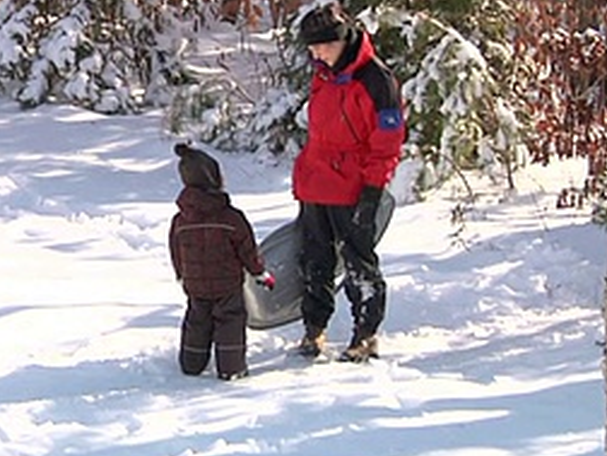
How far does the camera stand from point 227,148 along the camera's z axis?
50.4 ft

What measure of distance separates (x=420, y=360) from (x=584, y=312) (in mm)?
1699

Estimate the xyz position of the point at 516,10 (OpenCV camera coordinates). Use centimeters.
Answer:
(195, -200, 1430)

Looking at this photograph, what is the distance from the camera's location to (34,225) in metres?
12.5

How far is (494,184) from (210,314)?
6227mm

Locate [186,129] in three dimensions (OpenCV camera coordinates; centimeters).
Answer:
(-122, -104, 1597)

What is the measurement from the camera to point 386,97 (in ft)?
25.6

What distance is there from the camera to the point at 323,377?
7.92 metres

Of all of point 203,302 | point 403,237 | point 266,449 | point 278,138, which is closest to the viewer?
point 266,449

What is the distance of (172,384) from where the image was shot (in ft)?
26.0

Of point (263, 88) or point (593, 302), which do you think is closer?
point (593, 302)

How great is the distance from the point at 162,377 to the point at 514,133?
5.98 m

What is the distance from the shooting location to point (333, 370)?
8117 millimetres

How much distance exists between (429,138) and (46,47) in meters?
5.33

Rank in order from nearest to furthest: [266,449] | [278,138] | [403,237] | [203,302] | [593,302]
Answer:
[266,449]
[203,302]
[593,302]
[403,237]
[278,138]

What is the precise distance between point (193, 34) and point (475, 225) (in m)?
8.85

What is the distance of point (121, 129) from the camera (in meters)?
16.3

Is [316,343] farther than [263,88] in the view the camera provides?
No

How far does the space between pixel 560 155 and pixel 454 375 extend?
5.66m

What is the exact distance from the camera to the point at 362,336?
8.30 metres

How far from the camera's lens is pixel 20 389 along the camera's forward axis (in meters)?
7.84

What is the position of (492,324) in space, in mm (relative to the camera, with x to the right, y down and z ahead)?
(1158, 593, 9619)
